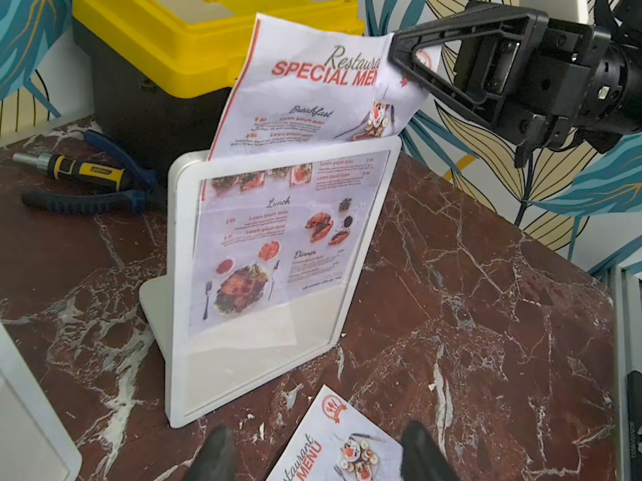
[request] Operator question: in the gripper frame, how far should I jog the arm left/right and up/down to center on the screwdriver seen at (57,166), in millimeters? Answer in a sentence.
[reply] The alignment correction needed for the screwdriver seen at (57,166) in gripper coordinates is 271 mm to the left and 80 mm down.
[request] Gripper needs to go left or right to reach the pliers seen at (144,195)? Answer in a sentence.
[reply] In the photo, the pliers seen at (144,195) is found to the left of the gripper.
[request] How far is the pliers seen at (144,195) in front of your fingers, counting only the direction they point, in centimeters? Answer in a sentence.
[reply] Counting only the direction the gripper points, the pliers seen at (144,195) is ahead of the jaw tips by 34.4 cm.
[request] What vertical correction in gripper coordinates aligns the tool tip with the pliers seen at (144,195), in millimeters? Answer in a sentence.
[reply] The TCP, moving up or down in the end effector's frame to center on the pliers seen at (144,195), needs to go 111 mm down.
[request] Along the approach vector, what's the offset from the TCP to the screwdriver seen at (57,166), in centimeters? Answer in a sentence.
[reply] The along-axis distance from the fingertips to the screwdriver seen at (57,166) works out to 34.4 cm.
